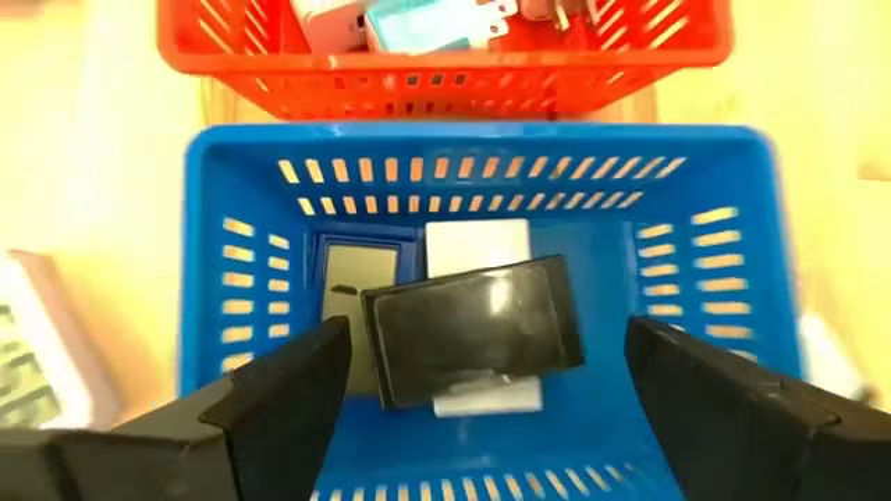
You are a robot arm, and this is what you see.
- To back away from the red basket at (x=245, y=34), should the gripper move toward the left or right side of the image?
- Right
- Should a centred tool travel away from or towards the right side of the frame to grab the red basket at (x=245, y=34)?
- Away from
- Would cropping away the right half of the photo leave the part of the blue basket at (x=645, y=199) in it?
- No
